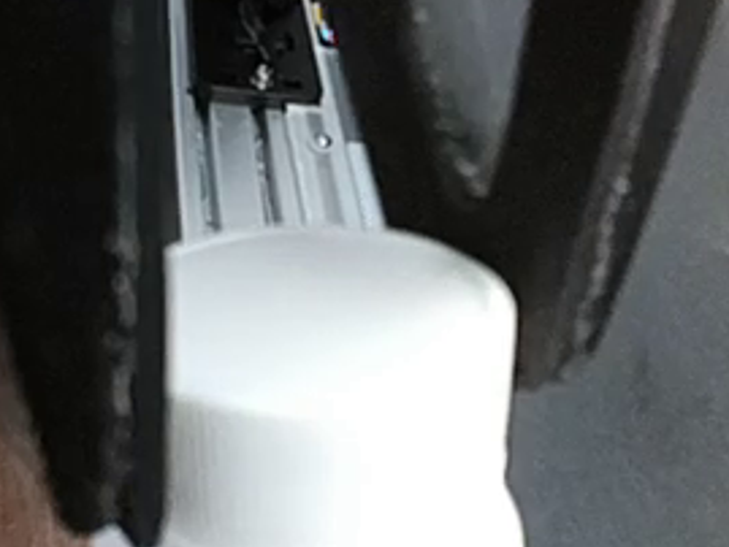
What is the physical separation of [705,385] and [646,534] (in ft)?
0.34

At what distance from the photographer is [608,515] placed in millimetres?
387

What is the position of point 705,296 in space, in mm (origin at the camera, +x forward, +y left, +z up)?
(498, -195, -16)

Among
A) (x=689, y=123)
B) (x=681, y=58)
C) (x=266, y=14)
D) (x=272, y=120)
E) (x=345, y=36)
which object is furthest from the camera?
(x=689, y=123)

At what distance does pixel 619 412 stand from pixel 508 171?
382 mm

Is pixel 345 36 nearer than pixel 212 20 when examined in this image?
Yes

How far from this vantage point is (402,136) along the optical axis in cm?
7.6

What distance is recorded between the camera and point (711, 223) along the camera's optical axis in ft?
1.77

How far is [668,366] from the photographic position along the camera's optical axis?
454mm

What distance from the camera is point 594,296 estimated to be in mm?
65

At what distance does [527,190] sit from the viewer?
6.5cm

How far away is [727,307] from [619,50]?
48.5 cm

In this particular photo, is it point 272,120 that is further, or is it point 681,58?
point 272,120

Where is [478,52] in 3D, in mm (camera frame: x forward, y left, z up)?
(78, -10, 19)

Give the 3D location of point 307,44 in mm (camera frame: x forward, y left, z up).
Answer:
(493, 31, 127)

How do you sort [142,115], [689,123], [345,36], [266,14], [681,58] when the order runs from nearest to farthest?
1. [142,115]
2. [681,58]
3. [345,36]
4. [266,14]
5. [689,123]

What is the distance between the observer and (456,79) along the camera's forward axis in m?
0.08

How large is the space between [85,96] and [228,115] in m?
0.43

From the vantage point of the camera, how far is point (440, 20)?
77 mm

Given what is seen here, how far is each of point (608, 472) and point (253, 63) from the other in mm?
272

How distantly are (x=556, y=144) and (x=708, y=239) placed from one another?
20.03 inches

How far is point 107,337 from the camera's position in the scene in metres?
0.04

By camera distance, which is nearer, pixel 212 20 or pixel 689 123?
pixel 212 20
